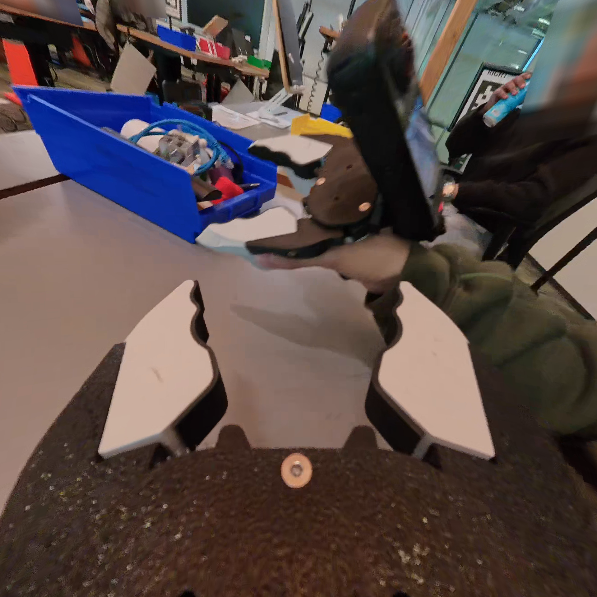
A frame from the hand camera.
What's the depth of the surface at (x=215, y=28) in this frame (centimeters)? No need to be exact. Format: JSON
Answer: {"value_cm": 269}
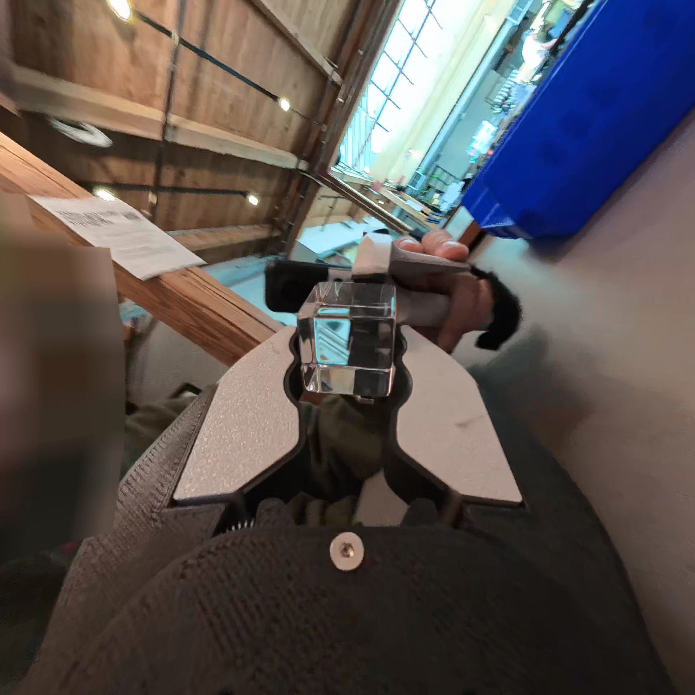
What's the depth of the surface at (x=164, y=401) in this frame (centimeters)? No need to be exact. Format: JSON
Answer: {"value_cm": 46}
